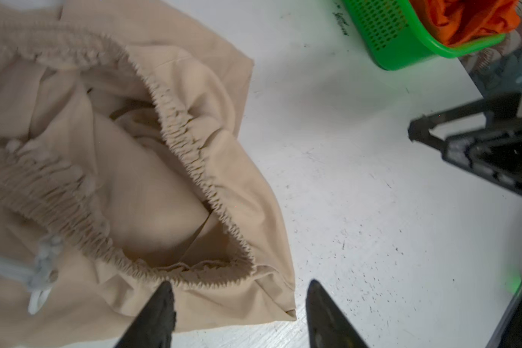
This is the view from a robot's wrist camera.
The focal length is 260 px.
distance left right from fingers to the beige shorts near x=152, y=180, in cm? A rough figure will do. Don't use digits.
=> Left seven centimetres.
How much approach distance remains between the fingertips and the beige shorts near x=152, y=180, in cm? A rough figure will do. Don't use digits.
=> Twelve centimetres.
